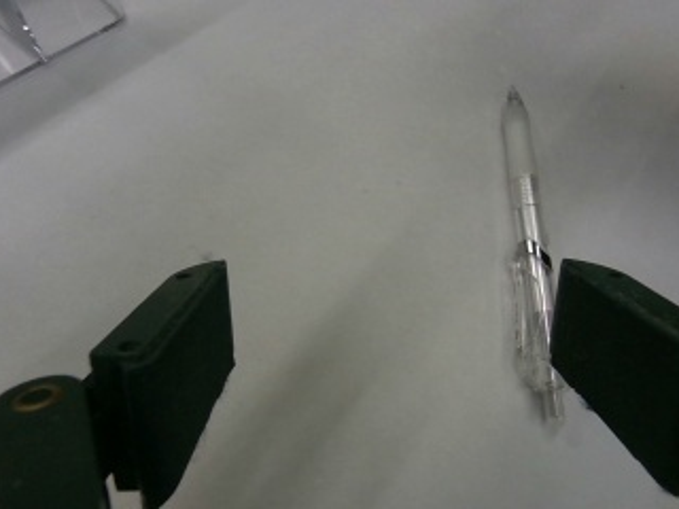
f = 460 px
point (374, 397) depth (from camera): 14.9 centimetres
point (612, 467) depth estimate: 14.8 centimetres
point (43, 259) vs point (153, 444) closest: Point (153, 444)
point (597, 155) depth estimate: 21.2 centimetres
